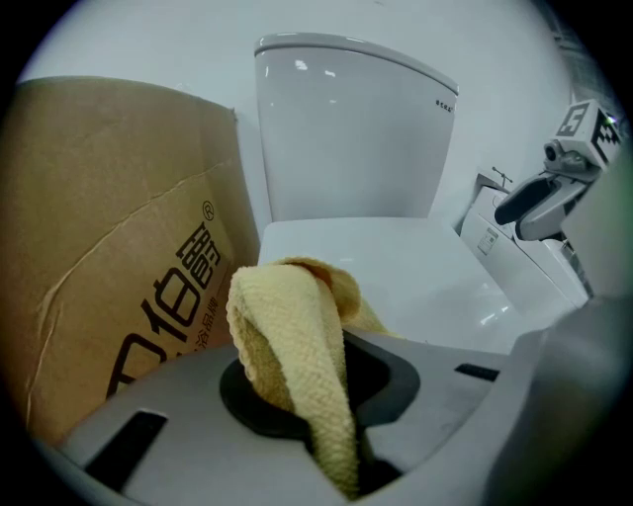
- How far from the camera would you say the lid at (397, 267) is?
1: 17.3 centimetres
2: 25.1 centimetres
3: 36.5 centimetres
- 1
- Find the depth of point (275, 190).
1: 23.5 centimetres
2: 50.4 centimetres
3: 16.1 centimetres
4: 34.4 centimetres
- 1
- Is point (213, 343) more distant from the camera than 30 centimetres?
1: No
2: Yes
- 1
